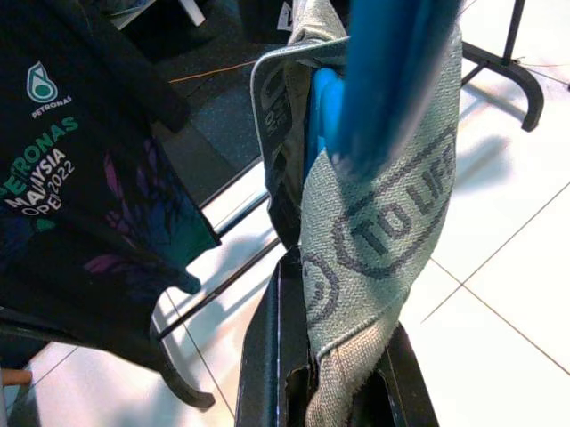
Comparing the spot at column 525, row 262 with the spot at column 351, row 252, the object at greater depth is the spot at column 525, row 262.
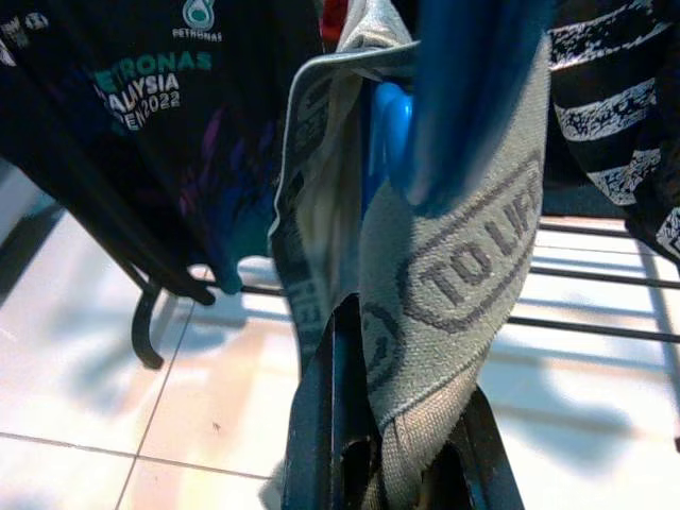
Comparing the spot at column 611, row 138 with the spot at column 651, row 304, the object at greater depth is the spot at column 651, row 304.
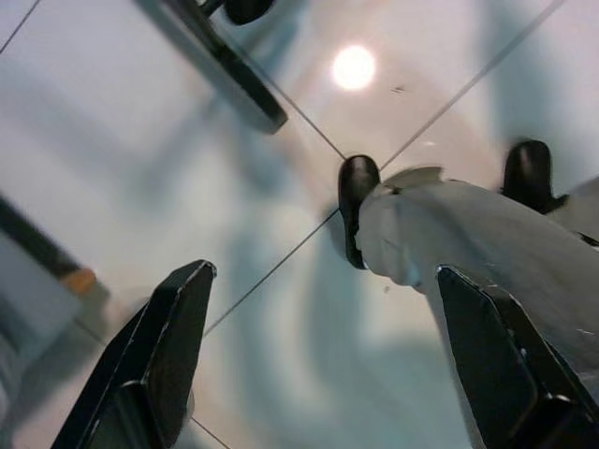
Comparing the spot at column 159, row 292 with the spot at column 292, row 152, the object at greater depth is the spot at column 292, row 152.
